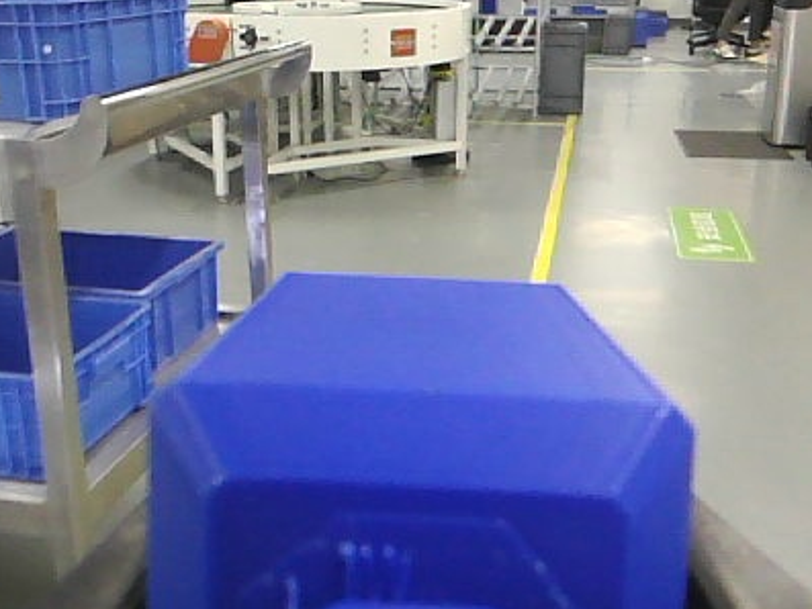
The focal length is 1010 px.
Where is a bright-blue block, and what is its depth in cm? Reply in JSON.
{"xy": [387, 442], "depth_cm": 8.1}
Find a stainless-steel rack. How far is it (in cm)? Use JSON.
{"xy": [31, 158], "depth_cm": 121.6}
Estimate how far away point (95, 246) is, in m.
2.054
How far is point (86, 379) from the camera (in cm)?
148.5
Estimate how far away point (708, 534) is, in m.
0.101
